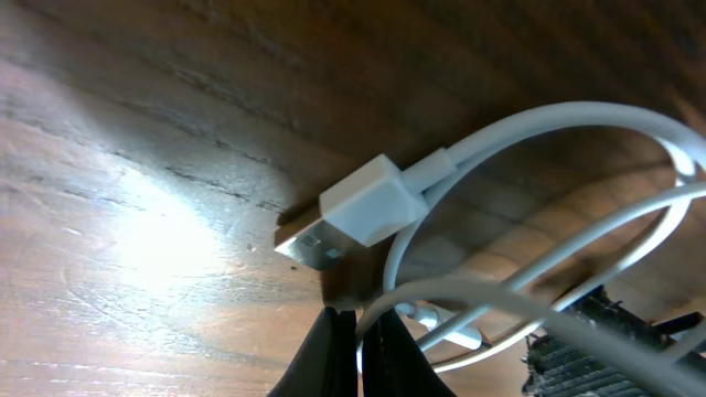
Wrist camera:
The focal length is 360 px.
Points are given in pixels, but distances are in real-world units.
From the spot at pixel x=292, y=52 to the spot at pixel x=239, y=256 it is 4.5 cm.
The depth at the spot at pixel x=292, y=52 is 4.4 cm.
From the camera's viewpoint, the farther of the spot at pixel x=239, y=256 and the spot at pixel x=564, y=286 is the spot at pixel x=564, y=286.
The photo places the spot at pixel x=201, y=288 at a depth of 8.1 cm.
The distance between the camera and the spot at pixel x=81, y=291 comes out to 7.6 cm.
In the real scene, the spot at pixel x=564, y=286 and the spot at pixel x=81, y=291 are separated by 14.7 cm, point to point.
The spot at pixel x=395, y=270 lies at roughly 8.8 cm from the camera.
